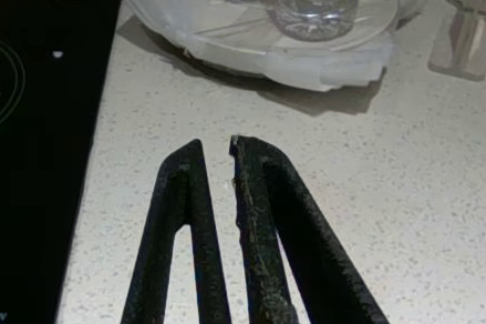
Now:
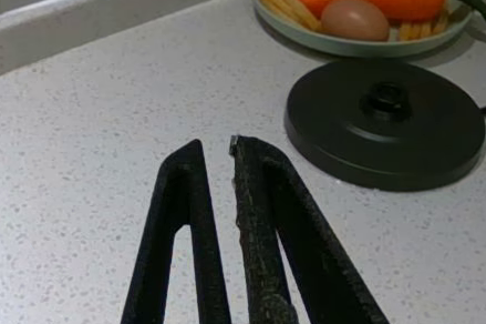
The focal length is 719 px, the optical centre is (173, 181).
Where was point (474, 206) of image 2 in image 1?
[109, 122]
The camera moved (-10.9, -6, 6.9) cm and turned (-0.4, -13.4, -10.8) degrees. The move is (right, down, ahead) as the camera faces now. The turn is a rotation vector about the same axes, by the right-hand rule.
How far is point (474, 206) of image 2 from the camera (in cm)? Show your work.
Match in image 1: (109, 122)
Lens distortion: small
Corrected for the turn = (109, 122) rotated by (0.4, 13.4, 10.8) degrees = (290, 121)
Parallax in x = 290 - 474 = -184 px
Pixels from centre = 290 - 173 = 117 px
Depth = (focal length × move right - pixels from centre × move ahead) / parallax = (719 × (-10.9) - 117 × 6.9) / (-184) = (-7837.1 - 807.3) / (-184) = -8644.4 / (-184) = 47.0 cm
